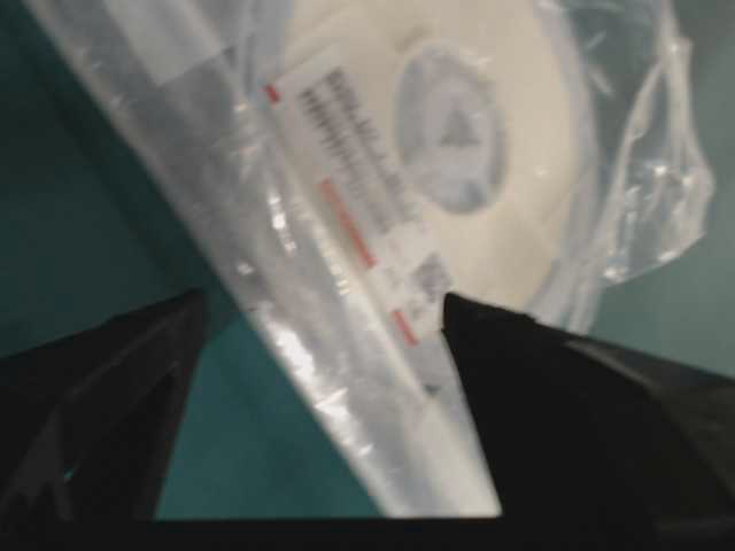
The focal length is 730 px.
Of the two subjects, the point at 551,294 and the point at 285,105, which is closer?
the point at 285,105

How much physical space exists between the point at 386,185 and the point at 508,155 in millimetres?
71

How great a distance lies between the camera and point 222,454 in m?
0.204

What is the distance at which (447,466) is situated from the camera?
26.5cm

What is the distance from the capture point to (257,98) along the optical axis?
0.212 m

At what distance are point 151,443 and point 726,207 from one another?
0.408 metres

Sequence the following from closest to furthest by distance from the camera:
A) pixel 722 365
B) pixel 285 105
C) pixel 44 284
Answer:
pixel 44 284 → pixel 285 105 → pixel 722 365

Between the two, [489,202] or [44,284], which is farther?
[489,202]

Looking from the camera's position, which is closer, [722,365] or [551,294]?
[551,294]

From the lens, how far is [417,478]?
10.04 inches

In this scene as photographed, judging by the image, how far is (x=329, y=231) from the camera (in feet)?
0.747

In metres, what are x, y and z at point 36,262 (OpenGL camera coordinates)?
(-0.074, 0.002, -0.171)

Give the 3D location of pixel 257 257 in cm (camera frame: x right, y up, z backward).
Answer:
(-2.8, 0.4, -21.4)

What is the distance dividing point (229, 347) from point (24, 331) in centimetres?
5.6

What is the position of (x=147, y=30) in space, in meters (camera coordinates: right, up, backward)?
(-0.055, 0.064, -0.193)

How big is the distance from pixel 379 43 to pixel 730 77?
29.9 centimetres

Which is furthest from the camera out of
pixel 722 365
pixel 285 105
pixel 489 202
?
pixel 722 365

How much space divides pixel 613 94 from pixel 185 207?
0.787ft

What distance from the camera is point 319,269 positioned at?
0.229 m

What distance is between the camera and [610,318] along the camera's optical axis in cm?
34.5

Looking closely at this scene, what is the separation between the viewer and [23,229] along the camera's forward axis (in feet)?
0.554

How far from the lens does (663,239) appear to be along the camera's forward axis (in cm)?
38.2

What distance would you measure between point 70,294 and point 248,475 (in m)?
0.074
